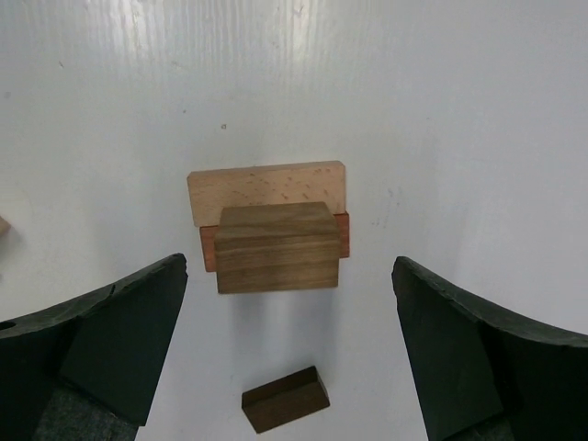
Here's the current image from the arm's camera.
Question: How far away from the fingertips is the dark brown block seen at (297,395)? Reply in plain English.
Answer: 0.155 m, roughly.

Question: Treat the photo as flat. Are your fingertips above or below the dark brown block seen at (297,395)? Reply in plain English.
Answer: In the photo, the fingertips are above the dark brown block seen at (297,395).

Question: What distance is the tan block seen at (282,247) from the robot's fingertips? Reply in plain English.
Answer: Estimated at 0.016 m.

